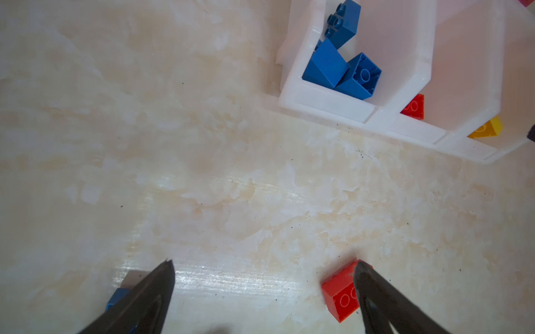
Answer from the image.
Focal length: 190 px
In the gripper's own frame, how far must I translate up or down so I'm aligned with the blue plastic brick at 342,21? Up: 0.126 meters.
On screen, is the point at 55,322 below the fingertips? Yes.
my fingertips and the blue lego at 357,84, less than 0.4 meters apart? Yes.
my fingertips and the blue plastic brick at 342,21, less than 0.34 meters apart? Yes.
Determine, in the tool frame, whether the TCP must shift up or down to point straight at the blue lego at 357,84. Up.
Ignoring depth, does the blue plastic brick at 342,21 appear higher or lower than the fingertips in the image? Higher.
